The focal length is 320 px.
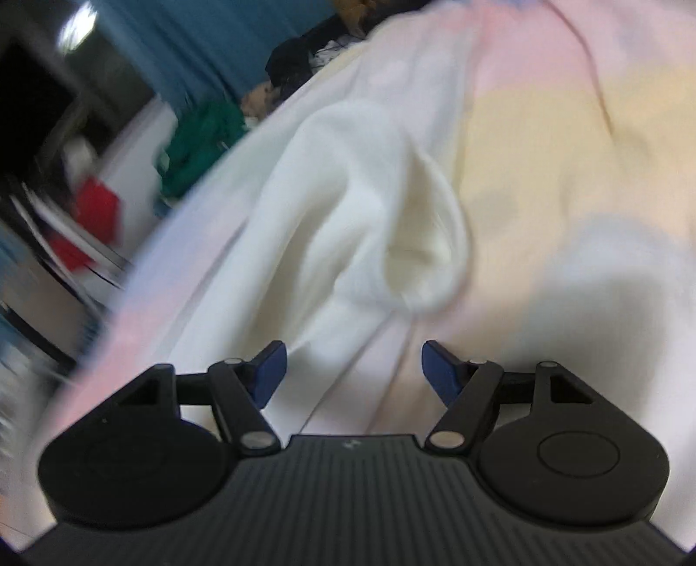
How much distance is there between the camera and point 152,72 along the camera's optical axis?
939 millimetres

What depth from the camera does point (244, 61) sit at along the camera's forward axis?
1102 mm

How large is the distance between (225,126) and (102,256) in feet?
1.887

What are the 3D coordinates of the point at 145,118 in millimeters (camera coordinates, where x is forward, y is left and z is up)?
(1098, 953, 719)

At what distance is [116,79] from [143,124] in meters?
0.360

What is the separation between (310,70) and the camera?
85.7cm

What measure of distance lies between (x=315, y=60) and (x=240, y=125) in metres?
0.326

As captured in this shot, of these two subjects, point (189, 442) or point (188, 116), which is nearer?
point (189, 442)

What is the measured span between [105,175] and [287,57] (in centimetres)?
100.0

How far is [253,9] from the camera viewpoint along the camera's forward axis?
988 mm

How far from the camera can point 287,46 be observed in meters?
0.923

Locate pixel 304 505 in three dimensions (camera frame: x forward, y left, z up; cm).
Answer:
(4.5, 0.9, -3.9)

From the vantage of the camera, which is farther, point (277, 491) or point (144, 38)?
point (144, 38)

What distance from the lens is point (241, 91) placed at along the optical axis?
116.7cm

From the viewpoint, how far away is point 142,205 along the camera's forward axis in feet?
4.127

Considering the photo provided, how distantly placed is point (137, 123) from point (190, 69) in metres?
0.351

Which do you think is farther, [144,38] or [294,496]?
[144,38]

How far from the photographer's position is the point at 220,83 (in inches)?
43.29

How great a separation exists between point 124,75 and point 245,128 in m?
0.954

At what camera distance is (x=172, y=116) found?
1.158 metres

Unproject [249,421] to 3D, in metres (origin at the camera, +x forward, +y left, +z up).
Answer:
(0.063, 0.023, -0.031)
